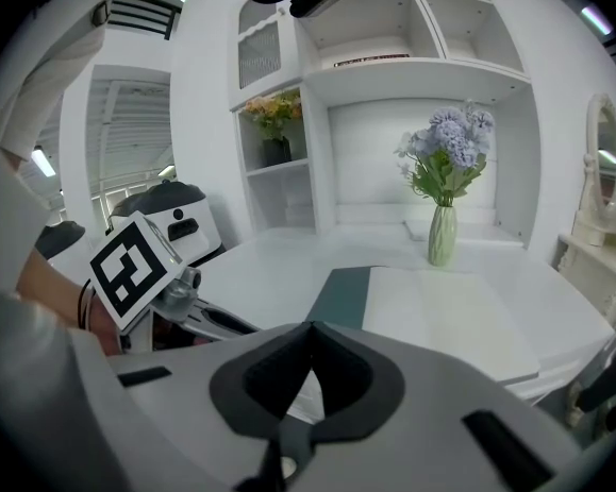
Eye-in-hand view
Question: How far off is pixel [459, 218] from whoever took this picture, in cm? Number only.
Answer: 49.7

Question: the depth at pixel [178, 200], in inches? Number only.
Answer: 26.1

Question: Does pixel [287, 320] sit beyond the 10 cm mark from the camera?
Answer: Yes

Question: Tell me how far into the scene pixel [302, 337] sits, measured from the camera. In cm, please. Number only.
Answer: 9.2

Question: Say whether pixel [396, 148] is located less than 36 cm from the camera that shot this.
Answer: No

